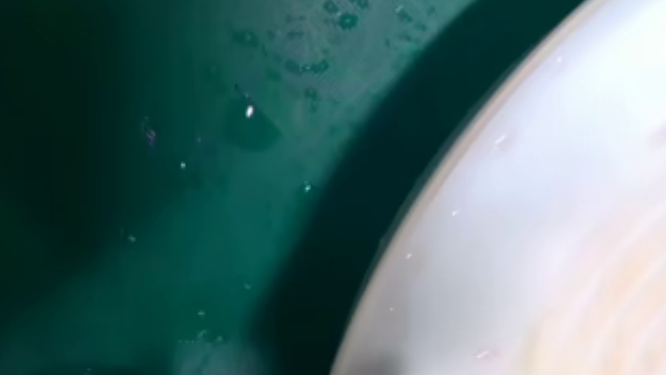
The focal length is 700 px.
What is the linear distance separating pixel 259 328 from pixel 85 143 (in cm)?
3.6

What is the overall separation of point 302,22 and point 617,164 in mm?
53

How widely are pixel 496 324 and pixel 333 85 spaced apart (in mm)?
45

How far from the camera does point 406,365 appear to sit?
10.7 centimetres

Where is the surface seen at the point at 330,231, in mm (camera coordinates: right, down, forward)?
(0, 6, 102)

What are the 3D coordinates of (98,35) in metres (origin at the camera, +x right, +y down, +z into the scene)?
(-0.030, -0.019, 0.088)

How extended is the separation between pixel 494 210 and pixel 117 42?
2.29 inches

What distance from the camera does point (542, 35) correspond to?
10.1 cm

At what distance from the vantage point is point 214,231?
98 millimetres

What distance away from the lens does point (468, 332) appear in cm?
10.8

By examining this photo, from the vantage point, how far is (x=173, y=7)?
0.292 ft

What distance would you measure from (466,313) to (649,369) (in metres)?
0.04

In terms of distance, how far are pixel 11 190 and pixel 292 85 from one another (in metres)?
0.04

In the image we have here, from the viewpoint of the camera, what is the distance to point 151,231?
0.314 ft

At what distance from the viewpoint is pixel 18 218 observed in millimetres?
91

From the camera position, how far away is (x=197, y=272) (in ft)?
0.32

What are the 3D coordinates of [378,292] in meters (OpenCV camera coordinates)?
(0.006, 0.015, 0.103)

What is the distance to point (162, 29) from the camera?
90 mm
